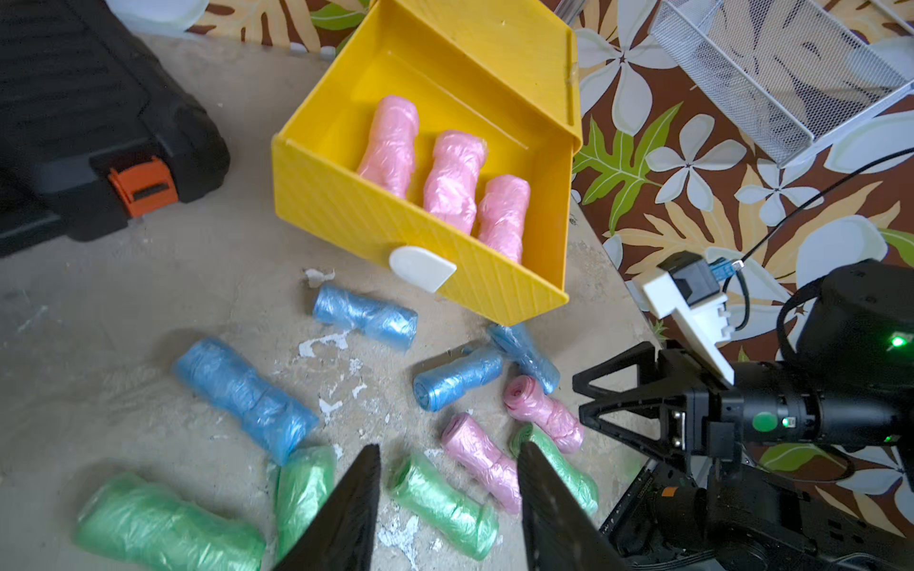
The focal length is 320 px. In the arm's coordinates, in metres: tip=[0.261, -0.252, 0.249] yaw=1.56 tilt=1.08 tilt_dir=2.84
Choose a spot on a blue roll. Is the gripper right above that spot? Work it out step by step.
Blue roll: at (277, 421)
Spot straight below the gripper: (321, 478)
Gap right in the picture ≈ -0.045 m
Gap up in the picture ≈ 0.035 m
Picture right, in the arm's axes = (cos(yaw), sin(yaw)) = (cos(1.56), sin(1.56)) = (0.011, 1.000)
Picture up, in the arm's axes = (-sin(yaw), cos(yaw)) = (-1.000, 0.011)
Move = gap right × picture right + gap up × picture up = -0.045 × (0.011, 1.000) + 0.035 × (-1.000, 0.011) = (-0.035, -0.045) m
Goal = tip + move = (0.261, -0.252) + (-0.035, -0.045) = (0.226, -0.297) m
Length of the move = √((-0.035)² + (-0.045)²) = 0.057 m
Lined up (within 0.02 m)? 0.057 ≥ 0.02, so no
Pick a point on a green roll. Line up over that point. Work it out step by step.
Green roll: at (445, 508)
Spot straight below the gripper: (321, 478)
Gap right in the picture ≈ 0.104 m
Gap up in the picture ≈ -0.022 m
Picture right, in the arm's axes = (cos(yaw), sin(yaw)) = (cos(1.56), sin(1.56)) = (0.011, 1.000)
Picture up, in the arm's axes = (-sin(yaw), cos(yaw)) = (-1.000, 0.011)
Move = gap right × picture right + gap up × picture up = 0.104 × (0.011, 1.000) + (-0.022) × (-1.000, 0.011) = (0.023, 0.104) m
Goal = tip + move = (0.261, -0.252) + (0.023, 0.104) = (0.284, -0.148) m
Length of the move = √(0.023² + 0.104²) = 0.107 m
Lined up already (within 0.02 m)? 0.107 ≥ 0.02, so no
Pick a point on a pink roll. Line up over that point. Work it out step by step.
Pink roll: at (468, 445)
Spot straight below the gripper: (321, 478)
Gap right in the picture ≈ 0.128 m
Gap up in the picture ≈ 0.027 m
Picture right, in the arm's axes = (cos(yaw), sin(yaw)) = (cos(1.56), sin(1.56)) = (0.011, 1.000)
Picture up, in the arm's axes = (-sin(yaw), cos(yaw)) = (-1.000, 0.011)
Move = gap right × picture right + gap up × picture up = 0.128 × (0.011, 1.000) + 0.027 × (-1.000, 0.011) = (-0.026, 0.128) m
Goal = tip + move = (0.261, -0.252) + (-0.026, 0.128) = (0.235, -0.124) m
Length of the move = √((-0.026)² + 0.128²) = 0.131 m
Lined up already (within 0.02 m)? 0.131 ≥ 0.02, so no
